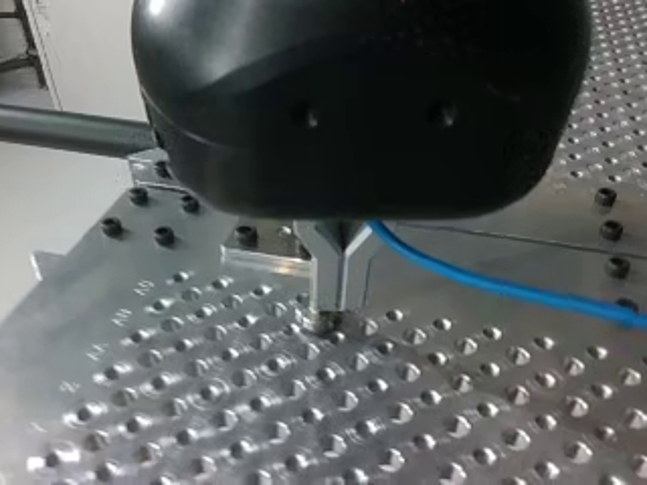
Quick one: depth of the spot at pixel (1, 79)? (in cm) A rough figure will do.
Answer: Its depth is about 209 centimetres.
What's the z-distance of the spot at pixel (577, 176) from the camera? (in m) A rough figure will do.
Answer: 0.36 metres from the camera.
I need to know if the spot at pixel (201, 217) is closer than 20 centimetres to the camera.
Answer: no
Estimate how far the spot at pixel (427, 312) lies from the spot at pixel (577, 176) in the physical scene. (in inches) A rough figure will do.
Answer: Roughly 6 inches.
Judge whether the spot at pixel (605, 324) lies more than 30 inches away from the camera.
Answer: no
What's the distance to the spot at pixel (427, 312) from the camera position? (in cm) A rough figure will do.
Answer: Depth: 27 centimetres.
